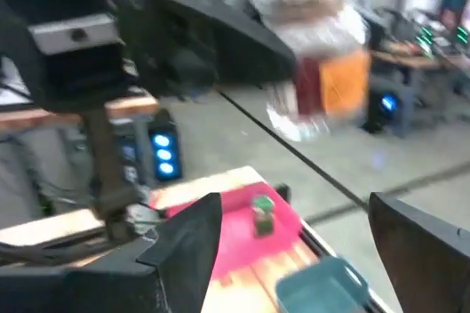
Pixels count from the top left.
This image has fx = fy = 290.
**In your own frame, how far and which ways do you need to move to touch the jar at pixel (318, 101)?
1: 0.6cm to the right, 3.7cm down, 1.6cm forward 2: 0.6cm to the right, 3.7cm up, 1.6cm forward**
2

